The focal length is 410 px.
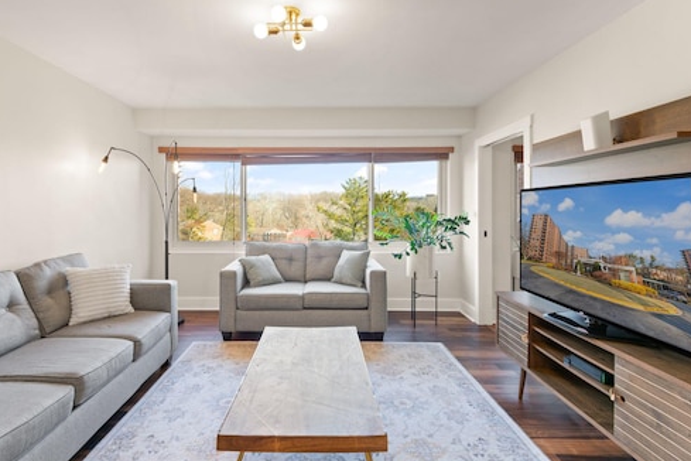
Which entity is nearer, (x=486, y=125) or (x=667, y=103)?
(x=667, y=103)

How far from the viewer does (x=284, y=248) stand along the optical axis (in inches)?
185

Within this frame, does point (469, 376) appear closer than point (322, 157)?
Yes

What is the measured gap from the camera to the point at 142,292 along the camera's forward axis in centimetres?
328

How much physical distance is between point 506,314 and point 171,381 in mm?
2507

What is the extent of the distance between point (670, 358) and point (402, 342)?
235 cm

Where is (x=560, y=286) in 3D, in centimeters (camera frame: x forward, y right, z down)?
(266, 131, 34)

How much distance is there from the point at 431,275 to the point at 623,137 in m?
2.51

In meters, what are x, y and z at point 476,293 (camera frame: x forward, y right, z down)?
(4.76, 1.46, 0.70)

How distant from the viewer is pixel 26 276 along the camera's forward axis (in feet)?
8.81

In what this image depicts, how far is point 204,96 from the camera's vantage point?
13.6ft

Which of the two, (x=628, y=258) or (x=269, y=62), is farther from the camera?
(x=269, y=62)

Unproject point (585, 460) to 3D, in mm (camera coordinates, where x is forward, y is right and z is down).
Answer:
(2263, 1234, 1186)

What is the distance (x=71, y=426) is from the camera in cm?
198

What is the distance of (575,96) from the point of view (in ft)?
9.85

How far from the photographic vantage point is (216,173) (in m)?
5.20

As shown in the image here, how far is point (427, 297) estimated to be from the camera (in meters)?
5.24

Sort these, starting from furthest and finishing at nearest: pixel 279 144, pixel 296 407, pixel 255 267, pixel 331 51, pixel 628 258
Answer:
pixel 279 144, pixel 255 267, pixel 331 51, pixel 628 258, pixel 296 407

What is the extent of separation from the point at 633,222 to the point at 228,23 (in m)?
2.51

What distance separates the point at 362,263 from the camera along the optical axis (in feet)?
14.6

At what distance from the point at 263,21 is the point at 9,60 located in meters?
1.86

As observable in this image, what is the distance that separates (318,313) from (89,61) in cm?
293

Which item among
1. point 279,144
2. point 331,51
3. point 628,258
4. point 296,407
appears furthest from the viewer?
point 279,144
